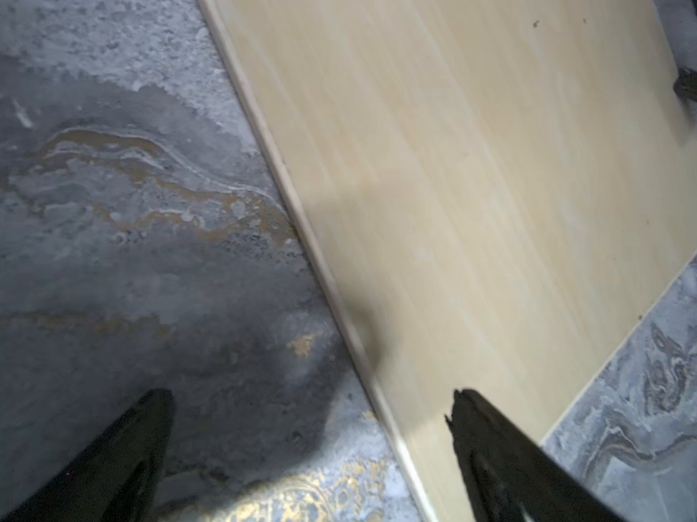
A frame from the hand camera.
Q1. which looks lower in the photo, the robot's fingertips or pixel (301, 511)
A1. pixel (301, 511)

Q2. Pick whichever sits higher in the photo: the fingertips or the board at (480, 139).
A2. the board at (480, 139)

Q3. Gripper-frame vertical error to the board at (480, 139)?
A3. up: 5.1 cm

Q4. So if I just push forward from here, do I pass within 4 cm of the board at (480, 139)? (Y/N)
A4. N

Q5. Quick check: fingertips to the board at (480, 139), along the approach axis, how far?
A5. 9.6 cm

